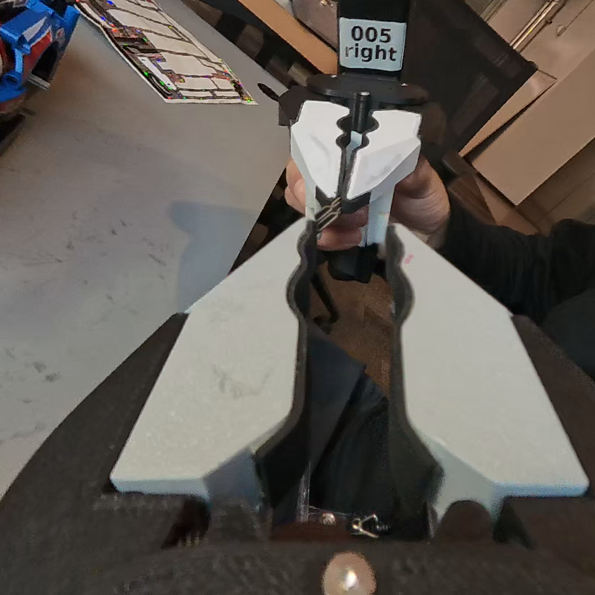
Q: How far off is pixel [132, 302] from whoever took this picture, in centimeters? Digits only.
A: 23.0
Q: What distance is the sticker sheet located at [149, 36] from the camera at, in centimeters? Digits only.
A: 44.9
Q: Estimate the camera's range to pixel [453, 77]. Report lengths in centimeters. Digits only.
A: 127.7
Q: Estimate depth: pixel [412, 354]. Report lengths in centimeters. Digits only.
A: 8.4
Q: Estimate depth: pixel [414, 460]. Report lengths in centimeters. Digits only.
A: 7.1
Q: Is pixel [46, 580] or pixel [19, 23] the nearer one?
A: pixel [46, 580]
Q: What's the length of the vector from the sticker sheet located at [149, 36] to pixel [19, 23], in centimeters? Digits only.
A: 24.4
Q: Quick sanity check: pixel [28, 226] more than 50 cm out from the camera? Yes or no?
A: no
